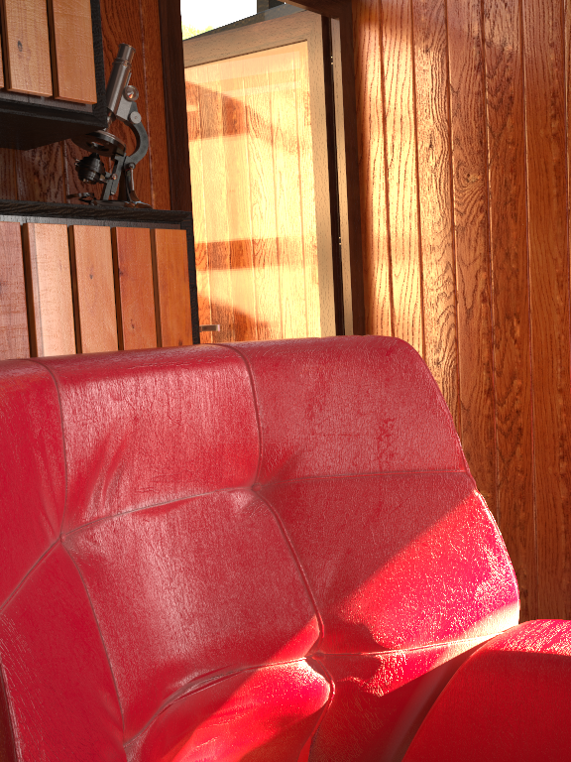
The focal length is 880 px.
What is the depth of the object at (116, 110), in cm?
182.6
